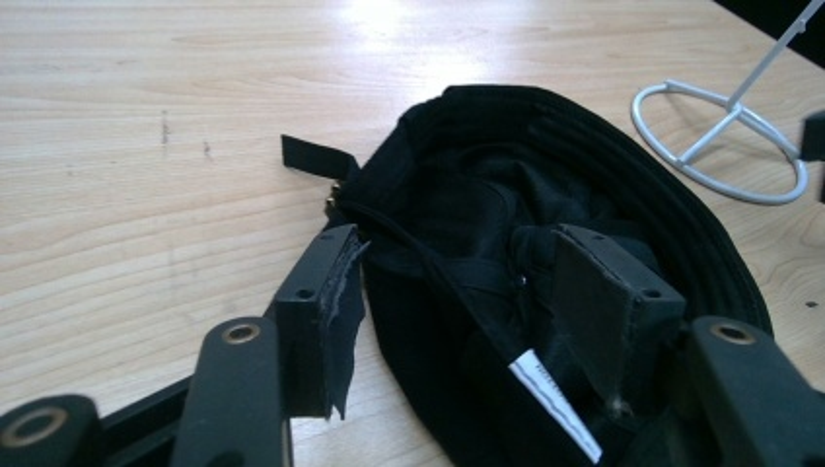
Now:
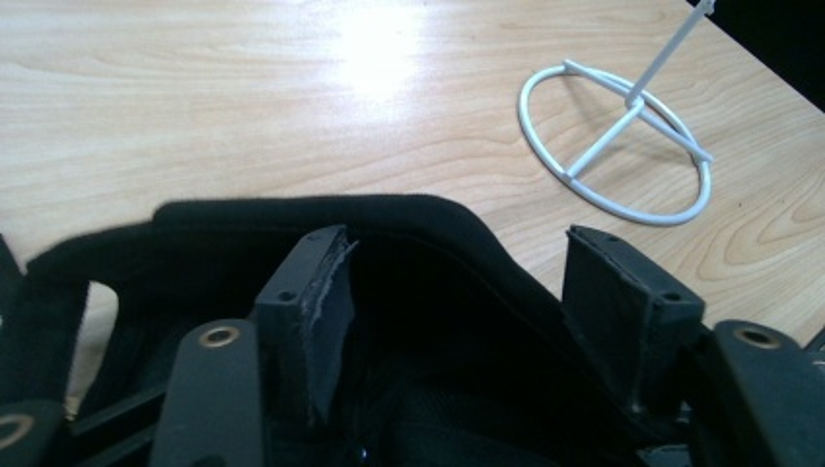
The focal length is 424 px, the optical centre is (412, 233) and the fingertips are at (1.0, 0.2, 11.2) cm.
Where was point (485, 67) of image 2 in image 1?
[601, 85]
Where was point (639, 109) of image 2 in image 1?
[738, 112]
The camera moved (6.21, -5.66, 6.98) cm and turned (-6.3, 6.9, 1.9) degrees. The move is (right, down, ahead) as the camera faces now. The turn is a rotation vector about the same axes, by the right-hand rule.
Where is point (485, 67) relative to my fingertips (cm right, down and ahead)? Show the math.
Match in image 1: (601, 85)
Lens distortion: small
Without the rotation = (601, 85) rotated by (6.3, -6.9, -1.9) degrees = (544, 33)
Disparity in x = 544 - 485 = 59 px
Pixels from centre = 544 - 412 = 132 px
Depth = (focal length * move right - pixels from centre * move ahead) / disparity = (424 * 6.21 - 132 * 6.98) / 59 = (2633.04 - 921.36) / 59 = 1711.68 / 59 = 29.0 cm
Right of the camera = (x - centre x) * depth / focal length = (485 - 412) * 29.0 / 424 = 5.0 cm
Down from the camera = (y - centre y) * depth / focal length = (67 - 233) * 29.0 / 424 = -11.4 cm
From the fingertips = (right, down, depth) - fingertips = (5.0, -11.4, 29.0) - (1.0, 0.2, 11.2) = (4.0, -11.6, 17.8) cm
Between the fingers? no
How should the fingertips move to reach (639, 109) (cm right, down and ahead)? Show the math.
Match in image 1: (738, 112)
Lens distortion: small
Without the rotation = (738, 112) rotated by (6.3, -6.9, -1.9) degrees = (669, 62)
Disparity in y = 62 - 109 = -47 px
Pixels from centre = 62 - 233 = -171 px
Depth = (focal length * move down - pixels from centre * move ahead) / disparity = (424 * (-5.66) - (-171) * 6.98) / (-47) = (-2399.84 - (-1193.58)) / (-47) = -1206.26 / (-47) = 25.7 cm
Right of the camera: about 13.9 cm
Down from the camera: about -7.6 cm
From the fingertips = (right, down, depth) - fingertips = (13.9, -7.6, 25.7) - (1.0, 0.2, 11.2) = (12.9, -7.8, 14.5) cm
Between the fingers? no
